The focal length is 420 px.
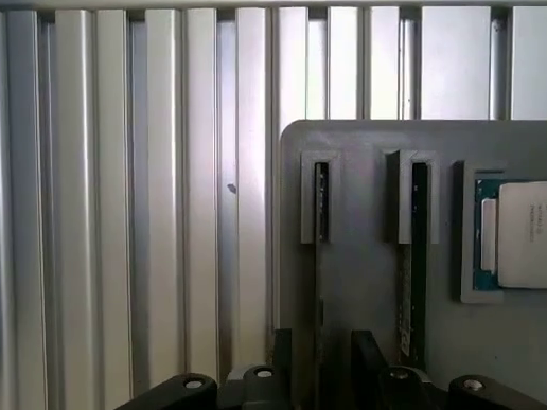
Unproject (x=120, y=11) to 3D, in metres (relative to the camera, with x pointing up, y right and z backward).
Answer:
(0.086, -0.068, -0.188)

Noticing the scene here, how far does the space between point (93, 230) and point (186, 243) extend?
4.3 centimetres

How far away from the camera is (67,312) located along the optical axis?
0.193m

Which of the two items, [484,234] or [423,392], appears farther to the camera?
[484,234]

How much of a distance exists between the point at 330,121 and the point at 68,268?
0.135 m

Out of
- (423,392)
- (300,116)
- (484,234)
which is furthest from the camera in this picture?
(300,116)

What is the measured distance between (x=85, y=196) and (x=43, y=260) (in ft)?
0.116

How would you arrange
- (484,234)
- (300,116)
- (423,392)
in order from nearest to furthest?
(423,392), (484,234), (300,116)

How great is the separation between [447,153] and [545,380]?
0.353 feet

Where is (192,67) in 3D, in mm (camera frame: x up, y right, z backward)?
(61, -36, -188)

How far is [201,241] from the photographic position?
7.46 inches

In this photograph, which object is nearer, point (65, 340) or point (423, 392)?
point (423, 392)

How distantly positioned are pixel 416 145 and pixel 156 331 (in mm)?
141

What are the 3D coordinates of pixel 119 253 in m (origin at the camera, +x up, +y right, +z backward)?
(-0.022, -0.070, -0.191)

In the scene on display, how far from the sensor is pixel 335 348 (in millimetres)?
177

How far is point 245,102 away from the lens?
0.187 m

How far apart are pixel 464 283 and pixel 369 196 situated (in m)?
0.052

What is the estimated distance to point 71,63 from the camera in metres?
0.190

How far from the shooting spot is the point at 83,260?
192 mm

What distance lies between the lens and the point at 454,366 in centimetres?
17.4

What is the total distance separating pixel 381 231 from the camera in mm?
175

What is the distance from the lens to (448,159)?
6.78 inches
